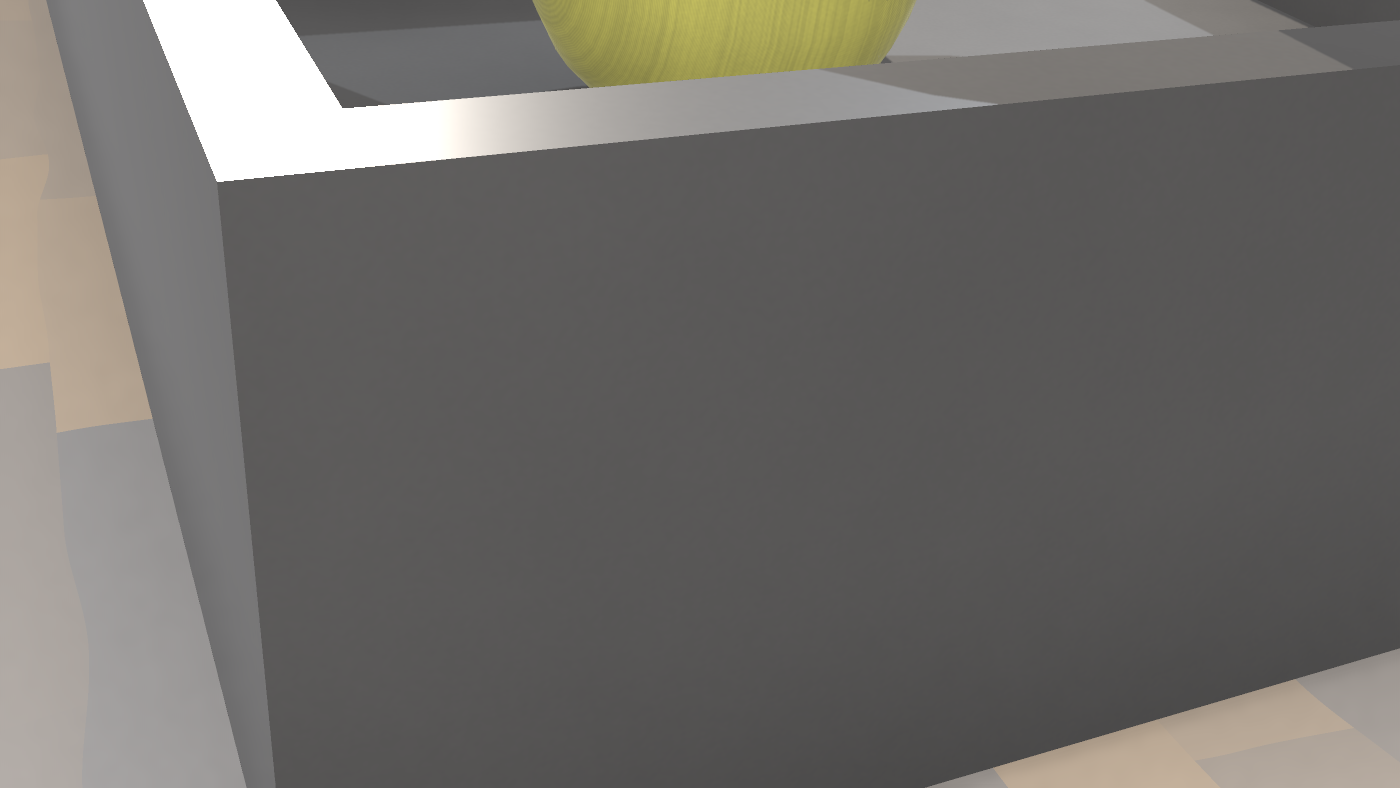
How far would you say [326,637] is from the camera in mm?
117

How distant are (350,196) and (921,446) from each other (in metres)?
0.056

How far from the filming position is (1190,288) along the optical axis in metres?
0.136

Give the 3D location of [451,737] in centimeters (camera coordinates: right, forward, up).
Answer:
(-2.1, 12.7, -2.8)

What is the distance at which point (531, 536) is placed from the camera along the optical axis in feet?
0.393

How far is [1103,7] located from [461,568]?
0.313 meters

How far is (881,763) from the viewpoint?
15.3cm

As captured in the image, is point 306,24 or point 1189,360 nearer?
point 1189,360

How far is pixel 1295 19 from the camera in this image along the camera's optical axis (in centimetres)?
38.9

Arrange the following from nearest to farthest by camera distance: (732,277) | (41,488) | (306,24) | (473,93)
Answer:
(732,277) → (41,488) → (473,93) → (306,24)

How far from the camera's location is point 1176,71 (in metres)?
0.126

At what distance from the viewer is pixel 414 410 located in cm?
10.9

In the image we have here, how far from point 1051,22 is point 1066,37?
11mm

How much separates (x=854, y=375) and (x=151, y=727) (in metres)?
0.087

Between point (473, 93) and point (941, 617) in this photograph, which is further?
point (473, 93)

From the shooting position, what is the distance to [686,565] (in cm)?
12.8

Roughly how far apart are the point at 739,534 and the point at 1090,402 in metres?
0.035

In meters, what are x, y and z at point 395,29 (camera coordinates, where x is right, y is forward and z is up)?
(-0.066, 0.332, 0.079)

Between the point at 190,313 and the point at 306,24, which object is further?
the point at 306,24

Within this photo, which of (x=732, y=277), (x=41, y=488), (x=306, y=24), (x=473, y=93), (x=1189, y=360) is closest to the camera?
(x=732, y=277)

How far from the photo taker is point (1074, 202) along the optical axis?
12.5 centimetres

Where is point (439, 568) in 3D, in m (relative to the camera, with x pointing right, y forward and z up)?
(-0.020, 0.118, -0.013)

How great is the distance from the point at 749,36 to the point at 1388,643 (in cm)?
13.5
